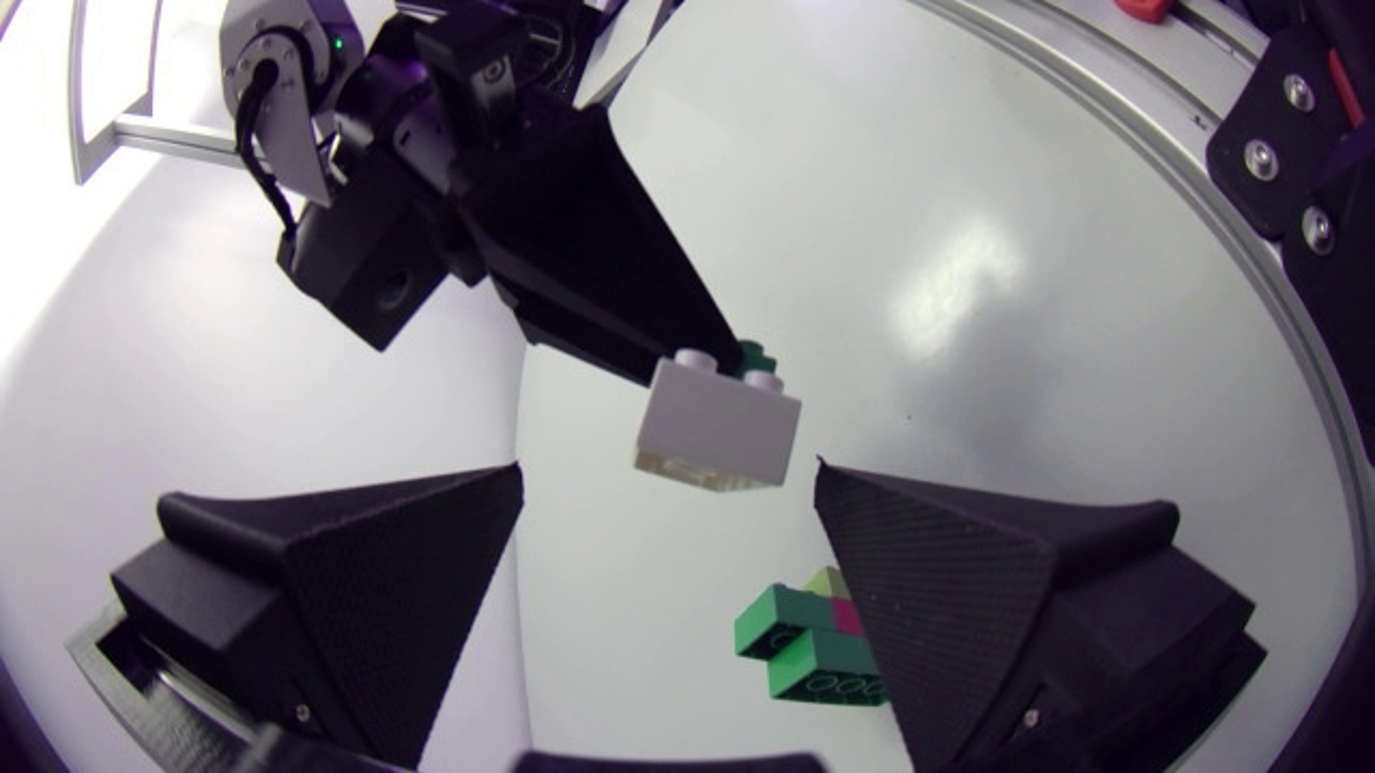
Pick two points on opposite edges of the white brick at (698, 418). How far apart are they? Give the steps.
Real size ≈ 3.0 cm
Edges: (647, 404), (792, 446)
Size in the image = √((792 - 647)² + (446 - 404)²) = 151 px
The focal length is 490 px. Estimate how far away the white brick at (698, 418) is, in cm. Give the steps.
Distance = focal length · real size / size in the image = 490 · 3.0 / 151 = 9.7 cm
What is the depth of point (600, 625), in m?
0.423
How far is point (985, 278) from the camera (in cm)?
18.6
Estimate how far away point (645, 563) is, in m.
0.381
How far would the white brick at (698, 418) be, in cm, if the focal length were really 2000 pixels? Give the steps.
Distance = focal length · real size / size in the image = 2000 · 3.0 / 151 = 39.7 cm
